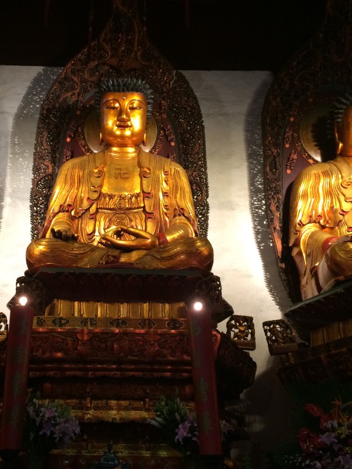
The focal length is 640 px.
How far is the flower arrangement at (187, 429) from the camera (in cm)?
234.6
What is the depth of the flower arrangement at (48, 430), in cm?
226.6
